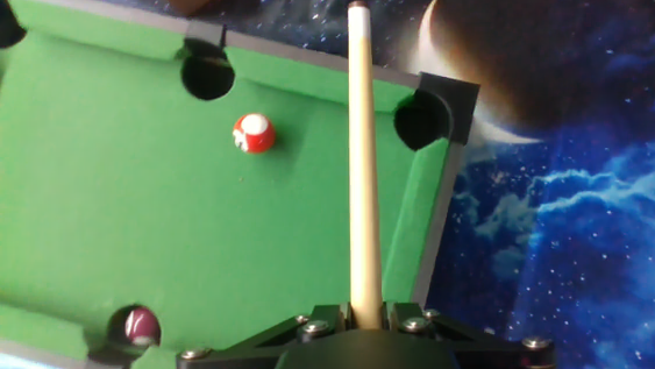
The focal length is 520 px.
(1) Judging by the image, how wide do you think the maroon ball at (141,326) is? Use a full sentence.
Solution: The physical width of the maroon ball at (141,326) comes out to 0.022 metres.
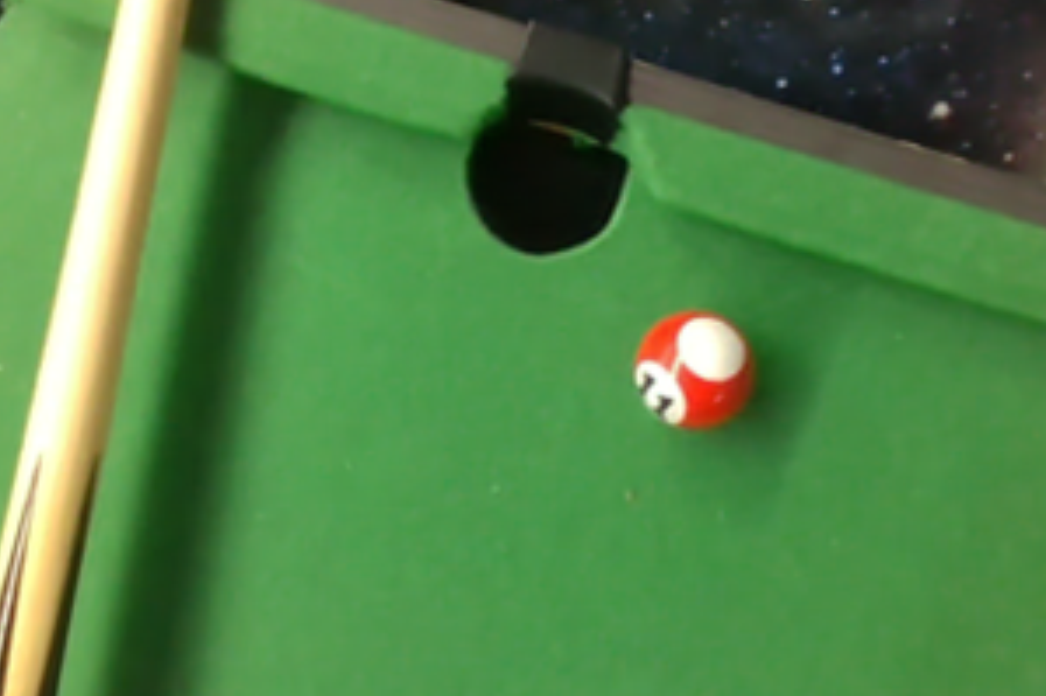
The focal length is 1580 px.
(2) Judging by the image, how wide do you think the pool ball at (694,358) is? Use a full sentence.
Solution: The physical width of the pool ball at (694,358) comes out to 0.024 metres.
